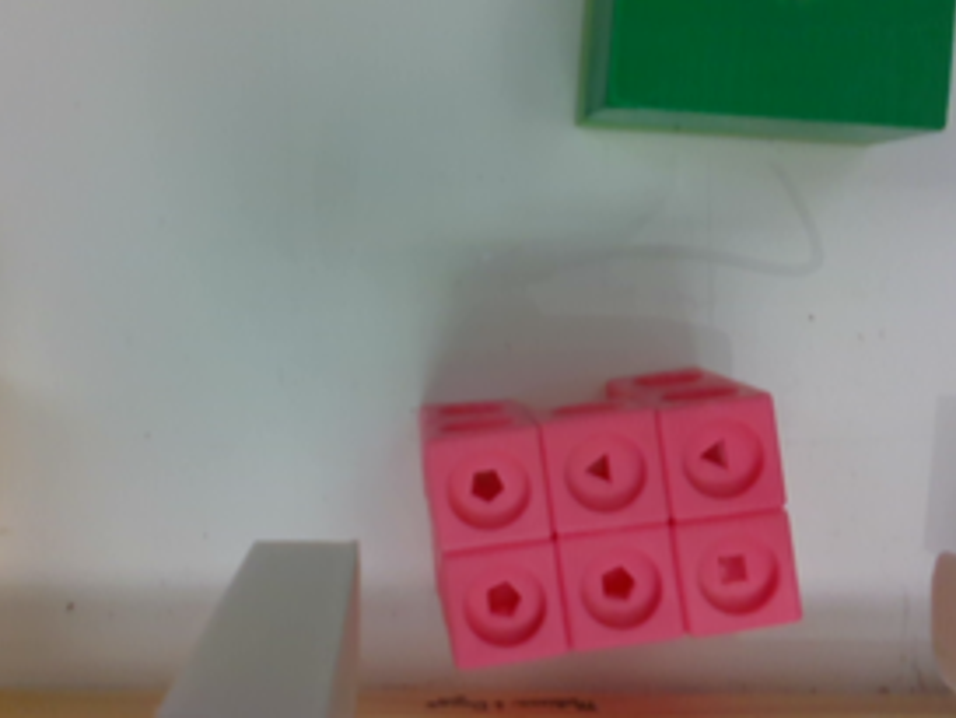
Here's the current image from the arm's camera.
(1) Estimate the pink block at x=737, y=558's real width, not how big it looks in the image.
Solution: It measures about 1.7 cm.
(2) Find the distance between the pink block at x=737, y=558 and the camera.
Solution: Maybe 16.4 cm.
